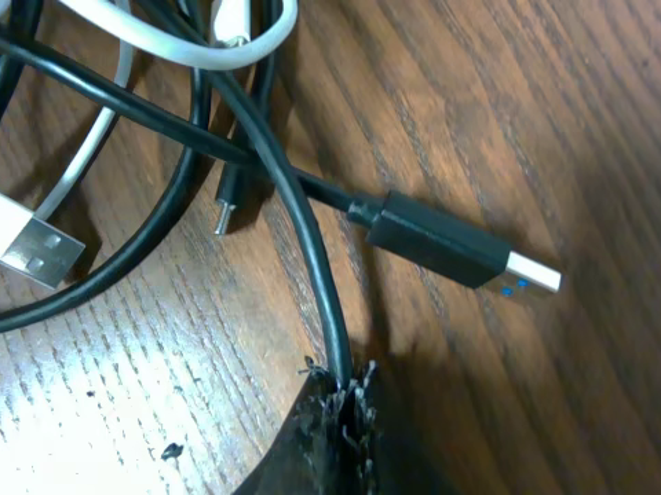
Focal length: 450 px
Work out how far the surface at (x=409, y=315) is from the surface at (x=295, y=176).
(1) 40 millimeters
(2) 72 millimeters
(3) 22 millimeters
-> (1)
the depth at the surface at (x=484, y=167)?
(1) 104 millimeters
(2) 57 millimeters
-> (1)
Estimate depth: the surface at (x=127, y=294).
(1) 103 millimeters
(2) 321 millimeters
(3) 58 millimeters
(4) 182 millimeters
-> (1)
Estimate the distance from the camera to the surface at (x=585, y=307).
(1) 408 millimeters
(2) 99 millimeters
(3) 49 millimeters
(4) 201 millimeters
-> (2)
